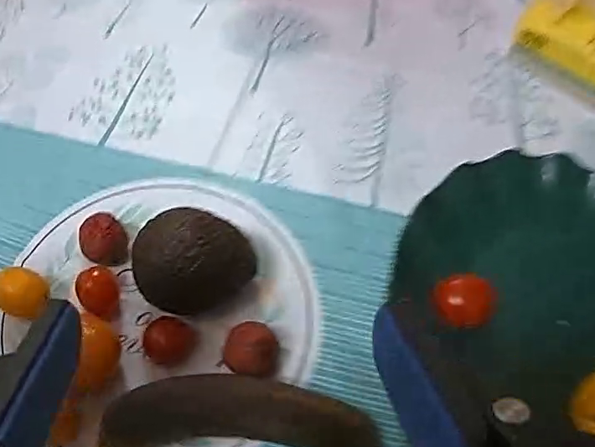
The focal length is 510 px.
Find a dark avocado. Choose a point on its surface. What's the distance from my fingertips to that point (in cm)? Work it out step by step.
Where the fingertips would meet: at (231, 312), depth ≈ 12.9 cm
Dark avocado: at (189, 258), depth ≈ 26.2 cm
Ahead = object depth - fingertip depth = 26.2 - 12.9 = 13.3 cm
Right of the fingertips ≈ -2.0 cm
Down from the fingertips ≈ 0.9 cm
Straight-line distance = √(ahead² + right² + down²) = √(13.3² + (-2.0)² + 0.9²) = 13.5 cm
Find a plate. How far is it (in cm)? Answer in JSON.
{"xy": [282, 296], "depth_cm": 30.1}
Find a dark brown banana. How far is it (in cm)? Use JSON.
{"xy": [189, 406], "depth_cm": 23.1}
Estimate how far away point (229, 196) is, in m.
0.351
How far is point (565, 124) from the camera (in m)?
0.371
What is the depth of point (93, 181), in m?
0.367
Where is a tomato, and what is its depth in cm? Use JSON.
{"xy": [464, 299], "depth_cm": 25.6}
